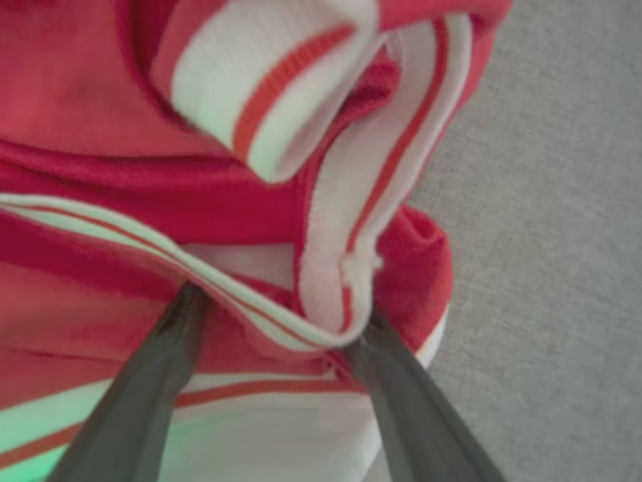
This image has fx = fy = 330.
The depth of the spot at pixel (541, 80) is 12.7 centimetres.
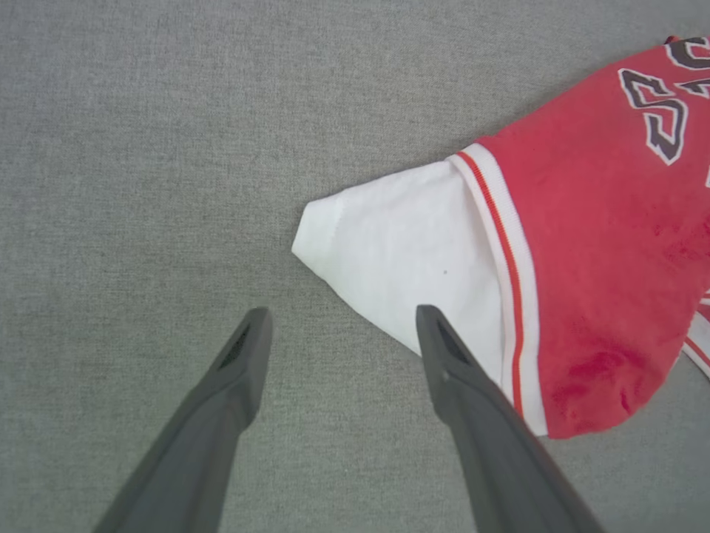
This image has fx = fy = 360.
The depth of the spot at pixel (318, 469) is 17.1 centimetres.
